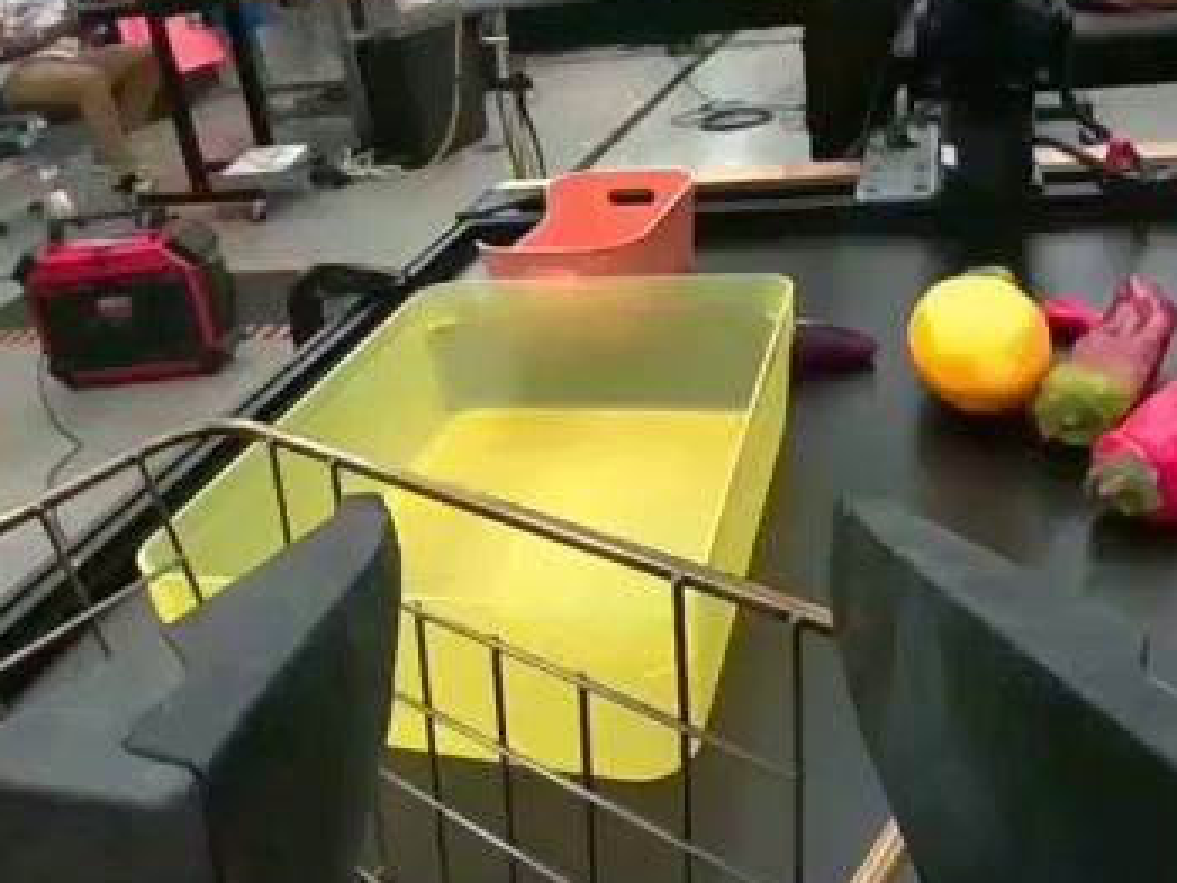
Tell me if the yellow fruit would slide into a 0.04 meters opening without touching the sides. no
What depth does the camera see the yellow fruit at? 0.460 meters
